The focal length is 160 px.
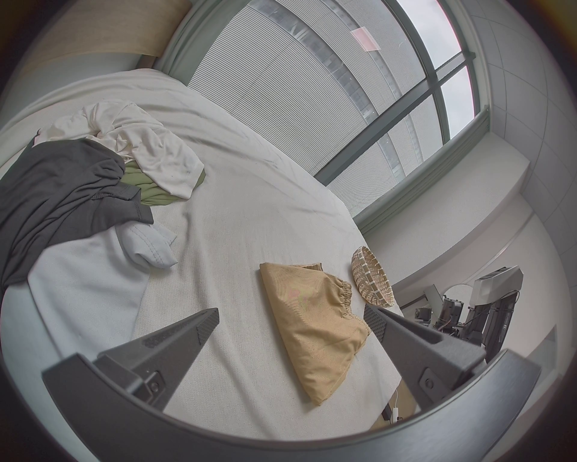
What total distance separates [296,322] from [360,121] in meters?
1.555

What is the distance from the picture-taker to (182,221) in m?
0.226

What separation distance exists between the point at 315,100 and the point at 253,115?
47.5cm

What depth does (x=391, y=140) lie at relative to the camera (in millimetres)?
1167

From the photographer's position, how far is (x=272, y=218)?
41.5cm

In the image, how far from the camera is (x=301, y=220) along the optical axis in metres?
0.534

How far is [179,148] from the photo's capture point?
26.0cm

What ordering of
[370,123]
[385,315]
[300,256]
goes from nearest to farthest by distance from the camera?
[385,315], [300,256], [370,123]

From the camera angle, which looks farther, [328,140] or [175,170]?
[328,140]

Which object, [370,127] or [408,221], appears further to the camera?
[408,221]

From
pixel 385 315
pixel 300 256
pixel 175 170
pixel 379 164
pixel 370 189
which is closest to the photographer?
pixel 385 315

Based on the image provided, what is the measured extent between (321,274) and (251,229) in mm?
193

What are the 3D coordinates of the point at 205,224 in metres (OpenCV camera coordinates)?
(-0.146, -0.013, 0.256)

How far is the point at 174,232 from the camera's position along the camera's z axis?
20.6 centimetres

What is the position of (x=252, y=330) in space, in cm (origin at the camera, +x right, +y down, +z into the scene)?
(-5.3, 14.7, 20.4)

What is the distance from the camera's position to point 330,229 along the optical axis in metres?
0.703

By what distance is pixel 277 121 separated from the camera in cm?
101.9

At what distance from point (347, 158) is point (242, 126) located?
929mm

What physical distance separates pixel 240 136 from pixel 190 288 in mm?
712

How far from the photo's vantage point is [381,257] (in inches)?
70.44

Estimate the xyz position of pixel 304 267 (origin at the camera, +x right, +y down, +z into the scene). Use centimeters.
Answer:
(4.2, 8.8, 37.0)

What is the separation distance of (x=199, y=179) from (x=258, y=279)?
241 mm

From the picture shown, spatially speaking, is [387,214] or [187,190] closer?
[187,190]
